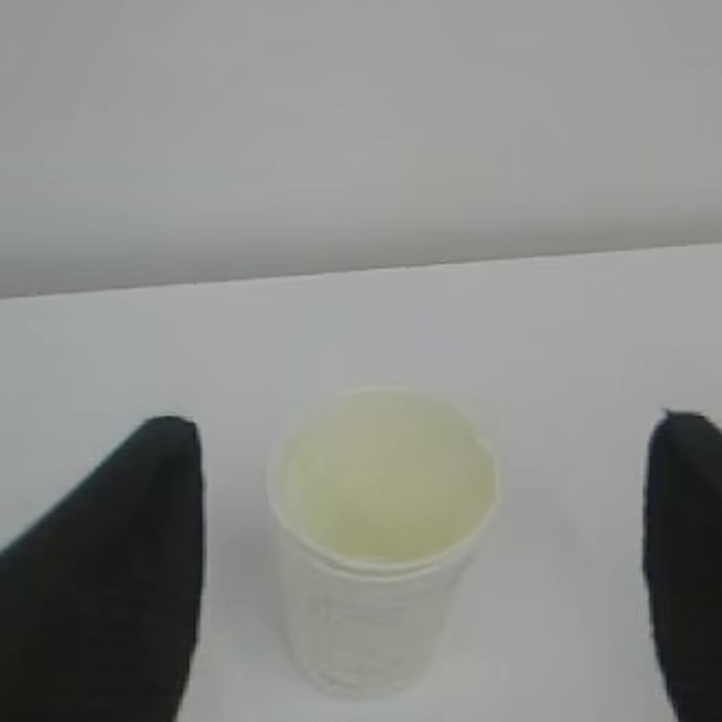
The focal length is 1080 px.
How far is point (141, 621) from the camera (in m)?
0.096
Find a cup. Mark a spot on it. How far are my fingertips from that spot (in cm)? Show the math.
Where the fingertips would meet: pixel (425, 495), depth ≈ 12.0 cm
Cup: pixel (384, 487), depth ≈ 36.7 cm
Forward = object depth - fingertip depth = 36.7 - 12.0 = 24.7 cm
Right of the fingertips ≈ -1.0 cm
Down from the fingertips ≈ 6.2 cm
Straight-line distance = sqrt(forward^2 + right^2 + down^2) = sqrt(24.7^2 + (-1.0)^2 + 6.2^2) = 25.5 cm
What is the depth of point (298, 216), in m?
0.553
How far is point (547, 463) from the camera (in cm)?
45.2
